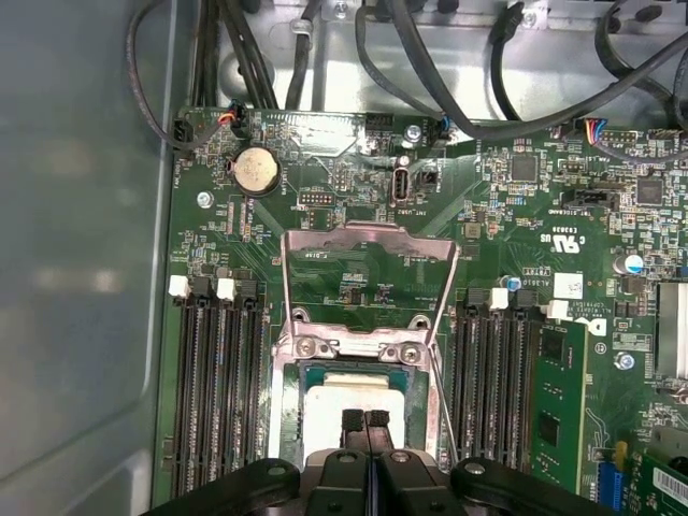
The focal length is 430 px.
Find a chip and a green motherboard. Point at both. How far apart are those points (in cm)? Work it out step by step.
Chip: pixel (524, 166), depth ≈ 19.5 cm
Green motherboard: pixel (555, 389), depth ≈ 17.1 cm
Gap in the image plane ≈ 9.6 cm
Depth gap = 19.5 - 17.1 = 2.4 cm
Total distance = sqrt(gap in the image plane^2 + depth gap^2) = sqrt(9.6^2 + 2.4^2) = 9.9 cm
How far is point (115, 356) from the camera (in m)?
0.163
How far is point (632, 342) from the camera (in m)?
0.192
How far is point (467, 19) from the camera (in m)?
0.210
